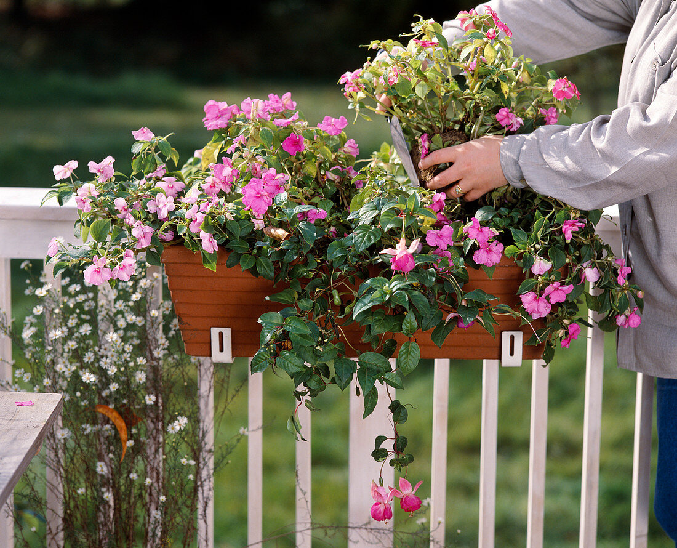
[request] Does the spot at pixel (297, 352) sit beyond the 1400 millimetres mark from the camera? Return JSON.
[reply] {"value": true}
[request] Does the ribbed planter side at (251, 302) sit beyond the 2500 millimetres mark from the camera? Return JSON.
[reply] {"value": false}
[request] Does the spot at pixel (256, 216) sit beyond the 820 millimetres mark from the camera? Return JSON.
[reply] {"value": true}
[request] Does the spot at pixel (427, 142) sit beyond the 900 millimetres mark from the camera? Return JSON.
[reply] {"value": true}
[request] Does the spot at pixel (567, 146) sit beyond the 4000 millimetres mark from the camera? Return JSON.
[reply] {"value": false}
